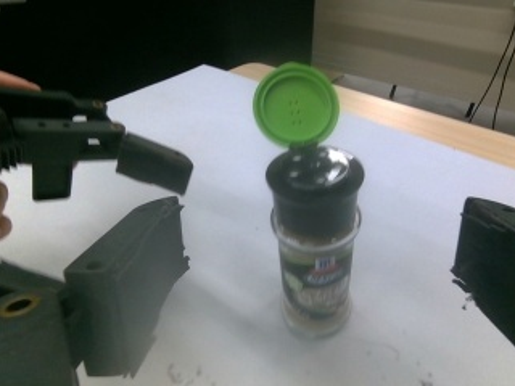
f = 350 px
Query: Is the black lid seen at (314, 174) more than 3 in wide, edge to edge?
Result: No.
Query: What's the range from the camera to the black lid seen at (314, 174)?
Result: ~5.6 in.
